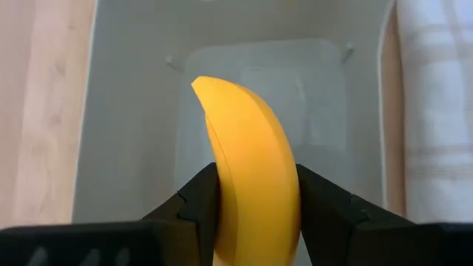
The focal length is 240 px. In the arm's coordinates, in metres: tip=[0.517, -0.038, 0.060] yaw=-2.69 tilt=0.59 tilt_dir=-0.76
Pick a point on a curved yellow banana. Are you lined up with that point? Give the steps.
Curved yellow banana: at (247, 154)
Going straight down, the gripper lands at: (260, 177)
Offset right in the picture ≈ -0.001 m
Offset up in the picture ≈ 0.007 m
Picture right, in the arm's axes = (cos(yaw), sin(yaw)) = (cos(-2.69), sin(-2.69)) = (-0.900, -0.436)
Picture up, in the arm's axes = (-sin(yaw), cos(yaw)) = (0.436, -0.900)
Move = offset right · picture right + offset up · picture up = -0.001 · (-0.900, -0.436) + 0.007 · (0.436, -0.900) = (0.004, -0.006) m
New position = tip + move = (0.517, -0.038) + (0.004, -0.006) = (0.521, -0.044) m
Distance to move = √(0.004² + (-0.006)²) = 0.007 m
Lined up (within 0.02 m)? 0.007 < 0.02, so yes
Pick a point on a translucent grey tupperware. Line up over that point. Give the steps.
Translucent grey tupperware: at (133, 111)
Going straight down, the gripper lands at: (260, 177)
Offset right in the picture ≈ -0.075 m
Offset up in the picture ≈ 0.038 m
Picture right, in the arm's axes = (cos(yaw), sin(yaw)) = (cos(-2.69), sin(-2.69)) = (-0.900, -0.436)
Picture up, in the arm's axes = (-sin(yaw), cos(yaw)) = (0.436, -0.900)
Move = offset right · picture right + offset up · picture up = -0.075 · (-0.900, -0.436) + 0.038 · (0.436, -0.900) = (0.084, -0.002) m
New position = tip + move = (0.517, -0.038) + (0.084, -0.002) = (0.601, -0.040) m
Distance to move = √(0.084² + (-0.002)²) = 0.084 m
Already lined up (within 0.02 m)? 0.084 ≥ 0.02, so no
